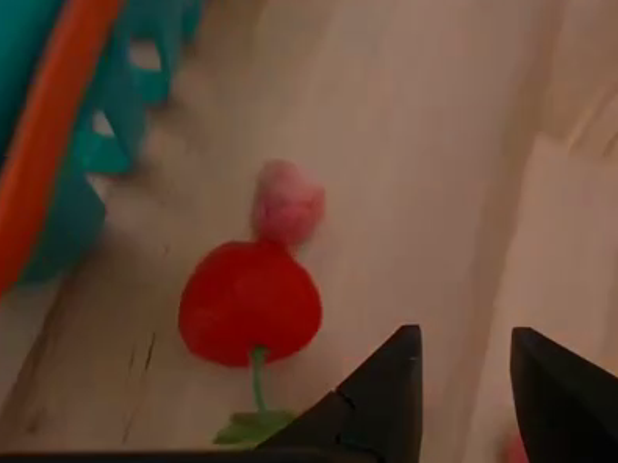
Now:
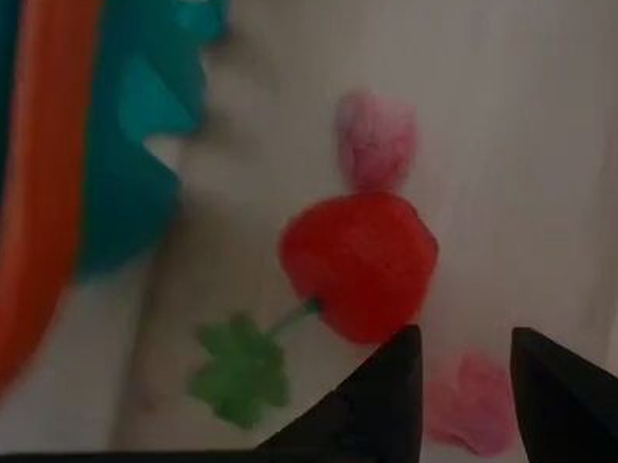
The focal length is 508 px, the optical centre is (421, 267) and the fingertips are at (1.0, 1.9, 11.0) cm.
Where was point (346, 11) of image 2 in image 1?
[276, 97]
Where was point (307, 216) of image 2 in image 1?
[216, 255]
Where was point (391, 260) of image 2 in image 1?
[289, 301]
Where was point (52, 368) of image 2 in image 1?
out of view
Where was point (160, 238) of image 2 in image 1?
[75, 264]
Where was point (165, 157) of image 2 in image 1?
[99, 191]
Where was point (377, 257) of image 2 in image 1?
[277, 297]
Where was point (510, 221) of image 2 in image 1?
[395, 286]
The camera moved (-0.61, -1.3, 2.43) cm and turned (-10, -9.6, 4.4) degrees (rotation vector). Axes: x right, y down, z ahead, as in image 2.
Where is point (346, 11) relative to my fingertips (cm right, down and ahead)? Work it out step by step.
In image 1: (276, 97)
Lens distortion: small
Without the rotation = (276, 97) rotated by (10, 9.6, -4.4) degrees = (341, 9)
Shift in x = 341 - 346 = -5 px, too small to triangulate
Estimated depth: about 15.3 cm
Right of the camera = (x - centre x) * depth / focal length = (346 - 421) * 15.3 / 508 = -2.3 cm
Down from the camera = (y - centre y) * depth / focal length = (11 - 267) * 15.3 / 508 = -7.7 cm
From the fingertips = (right, down, depth) - fingertips = (-2.3, -7.7, 15.3) - (1.0, 1.9, 11.0) = (-3.3, -9.6, 4.3) cm
Between the fingers? no
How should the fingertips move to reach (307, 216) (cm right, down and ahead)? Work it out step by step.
In image 1: (216, 255)
Lens distortion: small
Without the rotation = (216, 255) rotated by (10, 9.6, -4.4) degrees = (303, 180)
Shift in y = 180 - 216 = -36 px
Pixels from centre = 180 - 267 = -87 px
Depth = (focal length * move down - pixels from centre * move ahead) / shift = (508 * (-1.3) - (-87) * 2.43) / (-36) = (-660.4 - (-211.41)) / (-36) = -448.99 / (-36) = 12.5 cm
Right of the camera = (x - centre x) * depth / focal length = (307 - 421) * 12.5 / 508 = -2.8 cm
Down from the camera = (y - centre y) * depth / focal length = (216 - 267) * 12.5 / 508 = -1.3 cm
From the fingertips = (right, down, depth) - fingertips = (-2.8, -1.3, 12.5) - (1.0, 1.9, 11.0) = (-3.8, -3.2, 1.5) cm
Between the fingers? no
